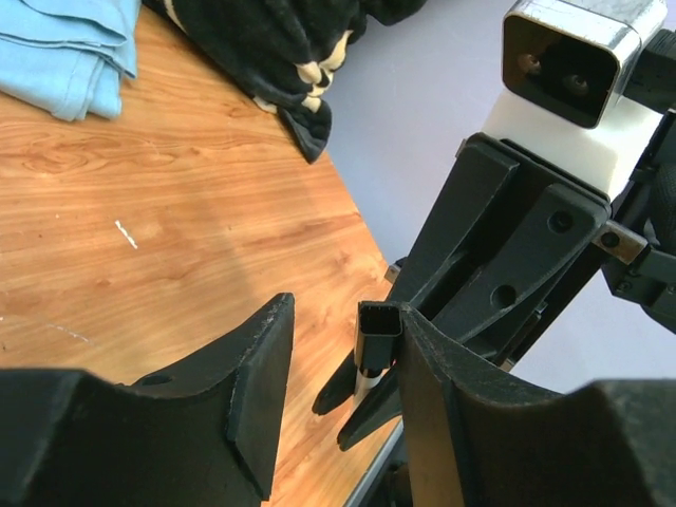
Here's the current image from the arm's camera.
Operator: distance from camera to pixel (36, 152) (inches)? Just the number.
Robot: 11.7
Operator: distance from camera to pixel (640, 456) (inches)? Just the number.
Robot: 1.2
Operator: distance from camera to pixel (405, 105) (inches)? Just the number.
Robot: 24.4
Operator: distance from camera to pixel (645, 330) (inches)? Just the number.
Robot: 22.3
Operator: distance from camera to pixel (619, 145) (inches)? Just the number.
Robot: 5.8
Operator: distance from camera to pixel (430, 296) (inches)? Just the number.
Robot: 6.5
